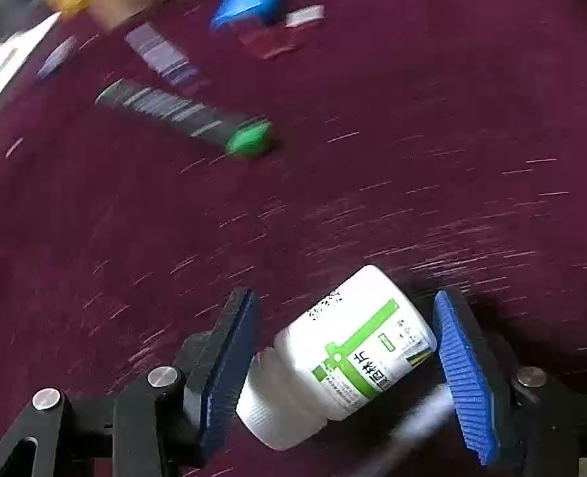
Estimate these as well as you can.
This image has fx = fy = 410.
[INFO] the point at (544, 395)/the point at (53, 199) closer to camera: the point at (544, 395)
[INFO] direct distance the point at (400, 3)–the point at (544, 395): 8.6 inches
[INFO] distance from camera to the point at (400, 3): 8.1 inches
